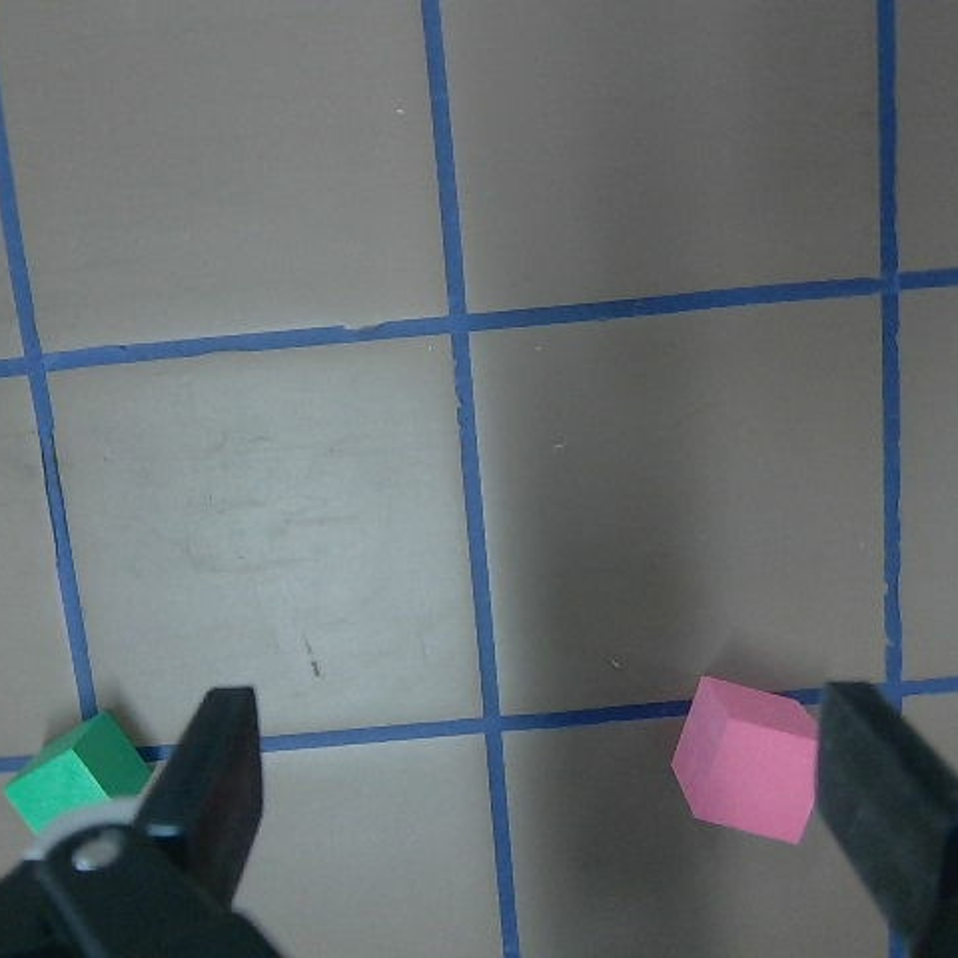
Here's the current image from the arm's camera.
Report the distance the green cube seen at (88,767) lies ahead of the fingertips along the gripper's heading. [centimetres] 31.7 centimetres
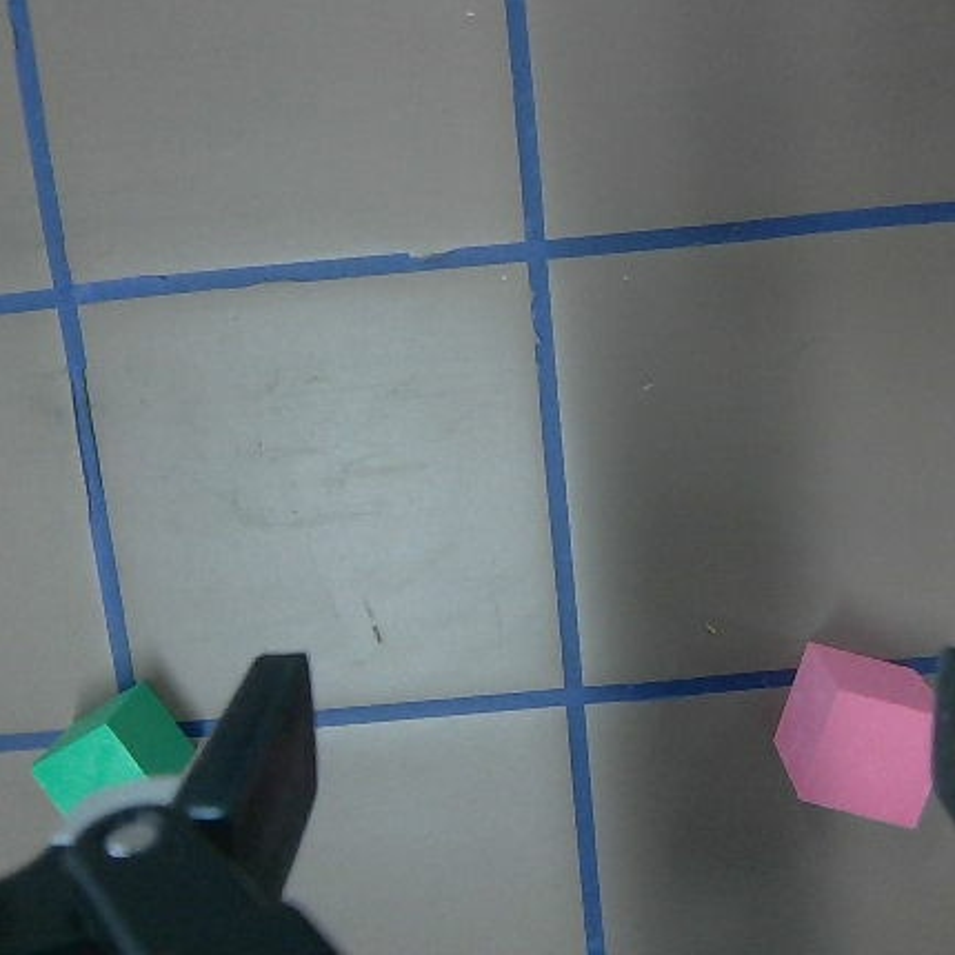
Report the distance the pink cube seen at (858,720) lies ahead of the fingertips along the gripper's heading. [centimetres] 30.6 centimetres
